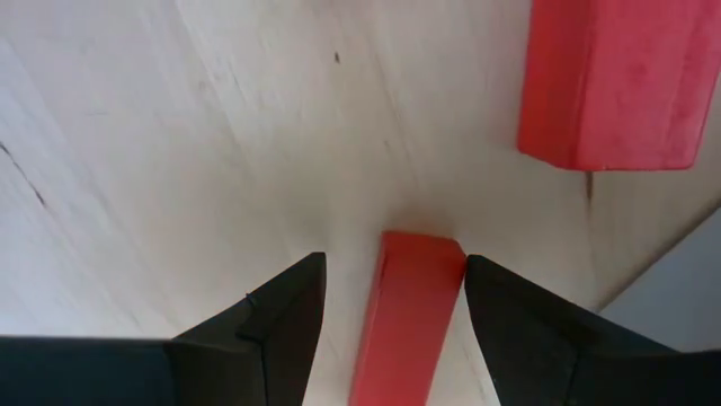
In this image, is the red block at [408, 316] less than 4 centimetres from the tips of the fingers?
Yes
